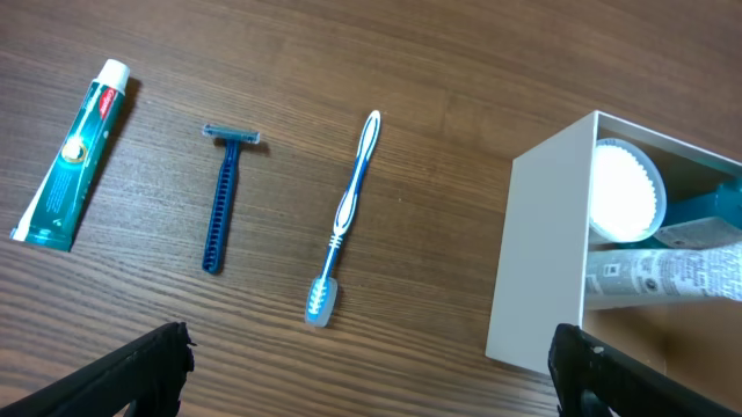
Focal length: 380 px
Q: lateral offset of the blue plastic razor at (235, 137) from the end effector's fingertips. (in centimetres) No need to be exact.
11 centimetres left
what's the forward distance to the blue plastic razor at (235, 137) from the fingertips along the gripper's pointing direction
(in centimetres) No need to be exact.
22 centimetres
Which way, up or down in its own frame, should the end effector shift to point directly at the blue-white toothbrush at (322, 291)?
down
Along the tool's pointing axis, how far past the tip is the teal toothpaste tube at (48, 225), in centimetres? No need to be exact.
16 centimetres
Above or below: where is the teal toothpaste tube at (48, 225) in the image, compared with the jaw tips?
above
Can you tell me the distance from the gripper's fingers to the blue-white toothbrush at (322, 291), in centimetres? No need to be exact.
18 centimetres
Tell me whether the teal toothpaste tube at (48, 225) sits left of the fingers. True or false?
true
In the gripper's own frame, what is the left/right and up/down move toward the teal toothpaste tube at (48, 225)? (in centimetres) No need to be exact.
22 centimetres left, 5 centimetres down
